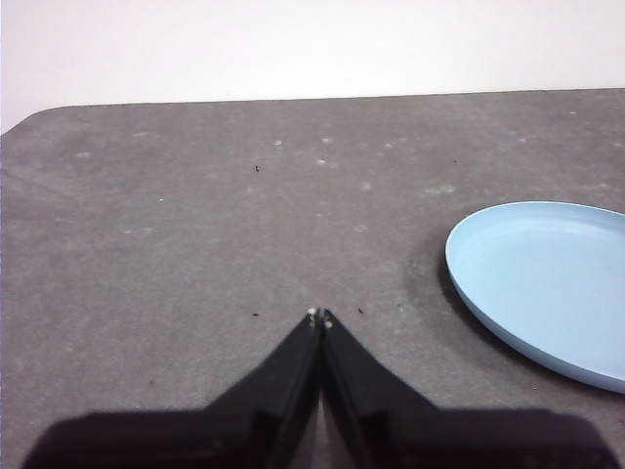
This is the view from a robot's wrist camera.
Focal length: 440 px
In this image, the depth of point (296, 232) is roughly 15.7 in.
The z-distance from the camera to point (253, 63) is 28.3 in.
The camera is separated from point (273, 305) by 12.4 in.
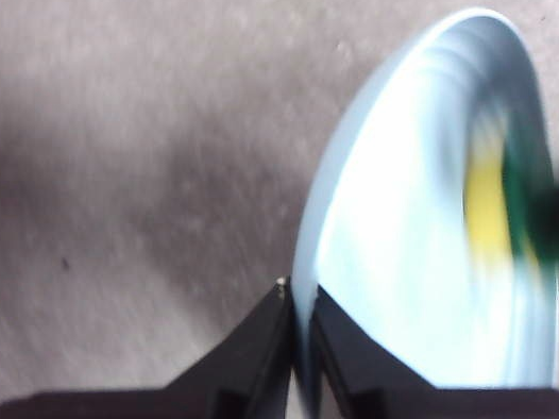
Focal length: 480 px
In this image, the depth of point (53, 280) is roughly 9.0 in.
The z-distance from the camera to point (22, 60) is 10.1 in.
The camera is separated from point (220, 100) by 11.6 in.
